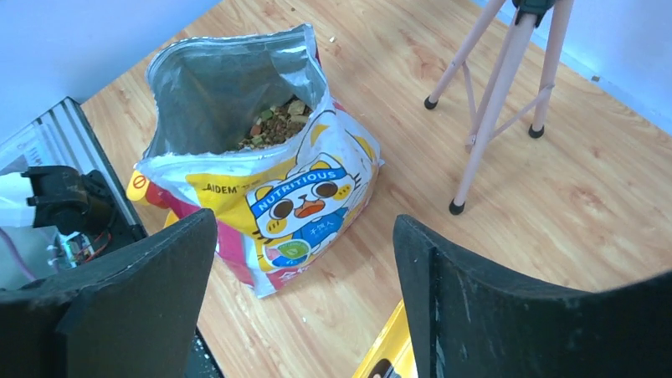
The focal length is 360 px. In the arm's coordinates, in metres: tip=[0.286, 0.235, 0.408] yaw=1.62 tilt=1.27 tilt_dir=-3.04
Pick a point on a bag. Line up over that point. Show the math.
Bag: at (285, 191)
Spot straight below the gripper: (362, 291)
Offset right in the picture: about -0.056 m
Offset up in the picture: about 0.077 m
Picture right, in the arm's axes = (cos(yaw), sin(yaw)) = (cos(1.62), sin(1.62)) = (-0.049, 0.999)
Picture up, in the arm's axes = (-sin(yaw), cos(yaw)) = (-0.999, -0.049)
Move = offset right * picture right + offset up * picture up = -0.056 * (-0.049, 0.999) + 0.077 * (-0.999, -0.049) = (-0.074, -0.060) m
New position = tip + move = (0.286, 0.235) + (-0.074, -0.060) = (0.212, 0.175) m
Length of the move = sqrt((-0.074)^2 + (-0.060)^2) = 0.095 m
Lined up before moving (within 0.02 m)? 0.095 >= 0.02, so no
